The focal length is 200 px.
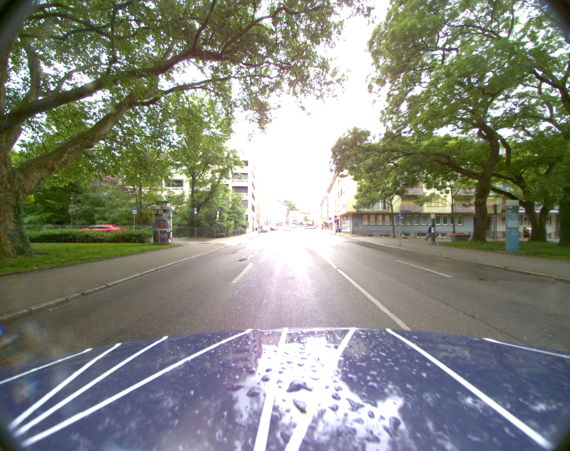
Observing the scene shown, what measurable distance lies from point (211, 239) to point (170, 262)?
13.9 meters

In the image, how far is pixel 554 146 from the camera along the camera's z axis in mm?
11897

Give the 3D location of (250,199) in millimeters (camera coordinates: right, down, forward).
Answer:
(-8351, -6639, 47133)

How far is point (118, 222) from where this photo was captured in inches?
1016

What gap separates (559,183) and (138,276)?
18697mm

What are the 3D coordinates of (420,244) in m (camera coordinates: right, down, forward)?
(11.57, 1.46, 17.27)

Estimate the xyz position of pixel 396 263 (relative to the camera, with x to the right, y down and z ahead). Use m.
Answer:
(5.06, 1.61, 9.14)

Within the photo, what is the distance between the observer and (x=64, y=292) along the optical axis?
5.05 metres

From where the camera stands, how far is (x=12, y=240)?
7.04 meters

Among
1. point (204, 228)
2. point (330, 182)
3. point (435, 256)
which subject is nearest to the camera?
point (435, 256)

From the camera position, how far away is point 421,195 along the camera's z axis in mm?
33596

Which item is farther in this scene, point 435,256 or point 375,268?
point 435,256

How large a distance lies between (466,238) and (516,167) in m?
5.99

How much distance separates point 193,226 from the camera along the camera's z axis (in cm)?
2434

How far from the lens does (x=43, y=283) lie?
5675 millimetres

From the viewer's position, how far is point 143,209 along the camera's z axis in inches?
1019

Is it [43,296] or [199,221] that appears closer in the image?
[43,296]

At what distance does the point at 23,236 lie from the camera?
24.4 ft

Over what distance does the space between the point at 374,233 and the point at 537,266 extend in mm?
27230

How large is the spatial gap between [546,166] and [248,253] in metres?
22.4

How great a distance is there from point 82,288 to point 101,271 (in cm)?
193

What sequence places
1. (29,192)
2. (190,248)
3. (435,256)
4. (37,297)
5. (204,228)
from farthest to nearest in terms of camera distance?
(204,228) > (190,248) > (435,256) > (29,192) > (37,297)
